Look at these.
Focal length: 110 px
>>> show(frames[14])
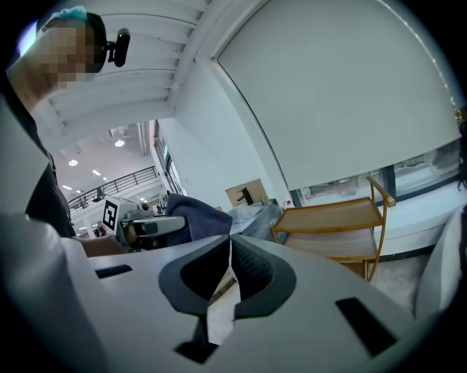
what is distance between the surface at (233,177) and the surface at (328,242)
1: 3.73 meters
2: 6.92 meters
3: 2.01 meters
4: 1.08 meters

4: 1.08 meters

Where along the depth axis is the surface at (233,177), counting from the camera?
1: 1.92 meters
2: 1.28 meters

2: 1.28 meters

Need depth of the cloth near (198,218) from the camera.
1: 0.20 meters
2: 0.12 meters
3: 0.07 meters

1: 0.20 meters

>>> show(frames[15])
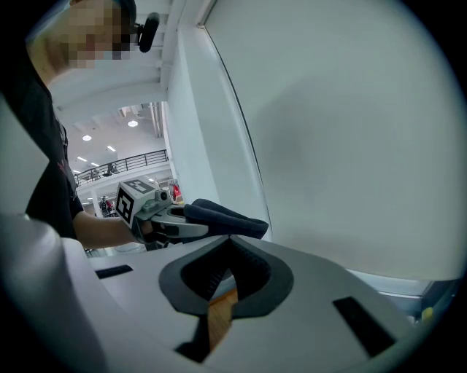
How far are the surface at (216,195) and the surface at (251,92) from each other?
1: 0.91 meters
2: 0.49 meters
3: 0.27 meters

2: 0.49 meters

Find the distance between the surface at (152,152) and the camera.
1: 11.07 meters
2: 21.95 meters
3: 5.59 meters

3: 5.59 meters

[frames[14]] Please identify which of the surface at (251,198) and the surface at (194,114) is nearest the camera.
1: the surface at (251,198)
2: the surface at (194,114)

1: the surface at (251,198)

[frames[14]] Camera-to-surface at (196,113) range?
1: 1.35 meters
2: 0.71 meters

1: 1.35 meters

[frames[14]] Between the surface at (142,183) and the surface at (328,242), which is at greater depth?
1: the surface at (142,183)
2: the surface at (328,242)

1: the surface at (142,183)

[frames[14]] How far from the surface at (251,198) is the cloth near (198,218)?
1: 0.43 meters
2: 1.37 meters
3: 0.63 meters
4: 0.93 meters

4: 0.93 meters

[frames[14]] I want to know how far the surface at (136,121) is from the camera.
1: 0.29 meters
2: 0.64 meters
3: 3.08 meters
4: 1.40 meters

4: 1.40 meters

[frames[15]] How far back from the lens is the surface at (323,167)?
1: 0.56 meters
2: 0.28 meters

2: 0.28 meters

